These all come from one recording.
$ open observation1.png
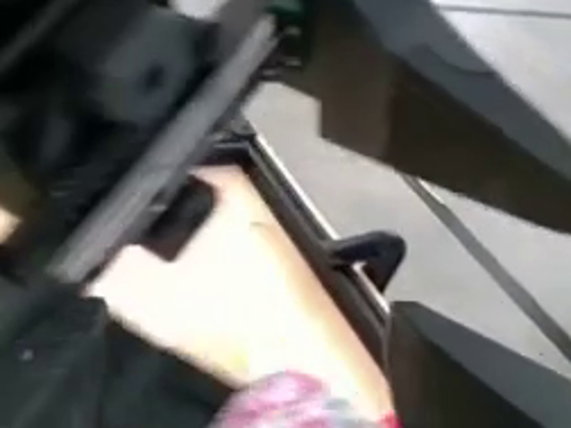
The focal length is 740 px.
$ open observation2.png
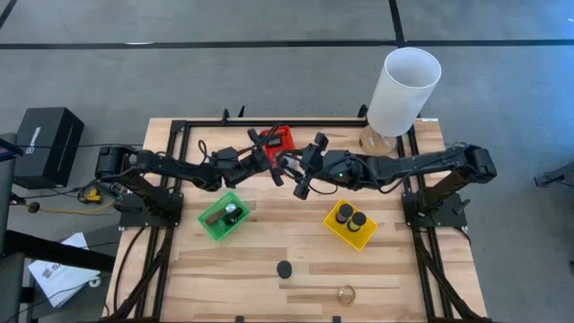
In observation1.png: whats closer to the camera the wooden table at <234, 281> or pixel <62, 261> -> Pixel <62, 261> is in front.
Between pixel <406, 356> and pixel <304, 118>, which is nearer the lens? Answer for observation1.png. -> Pixel <406, 356> is nearer the lens.
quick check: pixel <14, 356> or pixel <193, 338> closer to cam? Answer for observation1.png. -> That's pixel <14, 356>.
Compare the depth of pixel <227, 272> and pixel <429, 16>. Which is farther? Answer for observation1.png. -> Pixel <227, 272> is further away.
